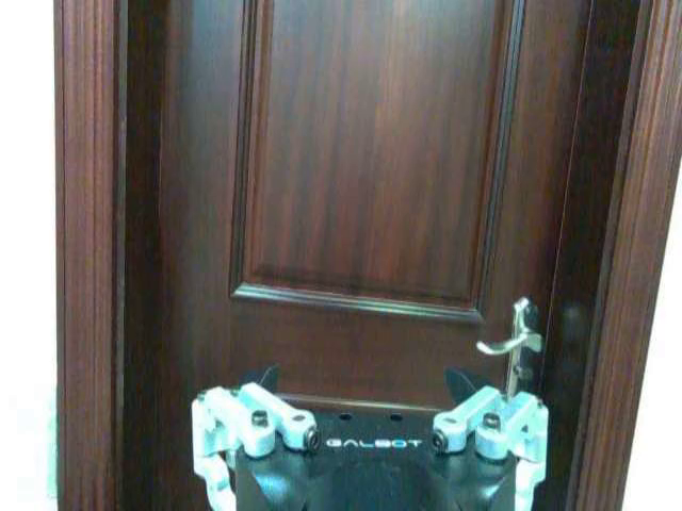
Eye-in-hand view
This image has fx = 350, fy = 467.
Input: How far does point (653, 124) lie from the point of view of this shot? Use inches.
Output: Looks like 17.7 inches.
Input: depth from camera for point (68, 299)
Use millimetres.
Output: It's about 436 millimetres away.
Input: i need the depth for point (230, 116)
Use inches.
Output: Depth: 20.2 inches.
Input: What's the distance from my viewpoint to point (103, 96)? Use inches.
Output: 16.4 inches from the camera.
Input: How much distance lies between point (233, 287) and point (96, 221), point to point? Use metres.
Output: Approximately 0.188 metres.
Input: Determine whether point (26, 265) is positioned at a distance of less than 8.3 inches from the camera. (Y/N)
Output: N
